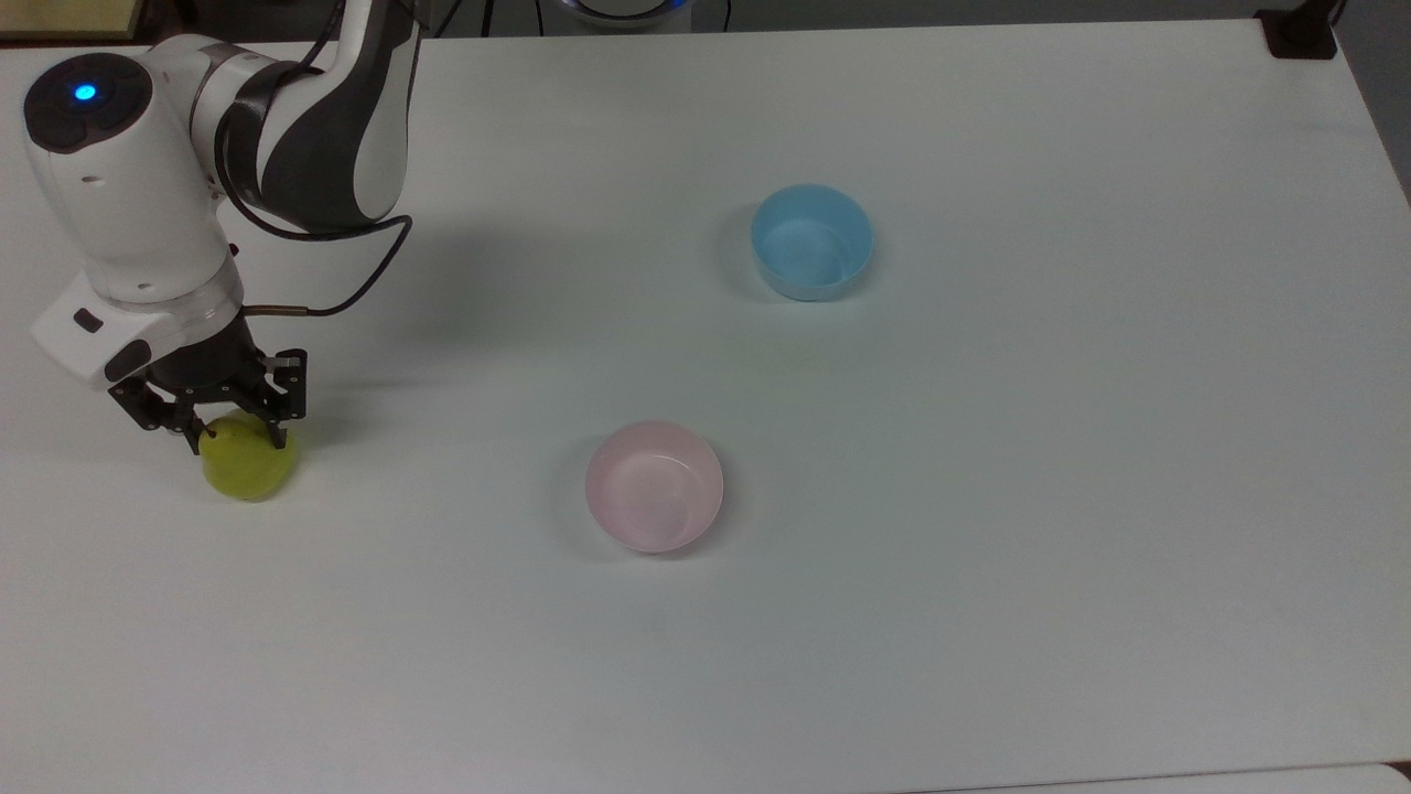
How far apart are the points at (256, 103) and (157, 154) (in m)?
0.074
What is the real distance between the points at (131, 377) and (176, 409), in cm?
3.9
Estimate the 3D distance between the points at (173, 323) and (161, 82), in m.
0.155
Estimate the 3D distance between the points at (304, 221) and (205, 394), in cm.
21.3
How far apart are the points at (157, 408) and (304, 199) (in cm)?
28.1
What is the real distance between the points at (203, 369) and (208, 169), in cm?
15.0
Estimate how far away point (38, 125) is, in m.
0.538
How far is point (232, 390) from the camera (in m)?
0.749
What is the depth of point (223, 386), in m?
0.744
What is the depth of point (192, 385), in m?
0.707
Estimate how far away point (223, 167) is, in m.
0.624
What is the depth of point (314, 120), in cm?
60.5
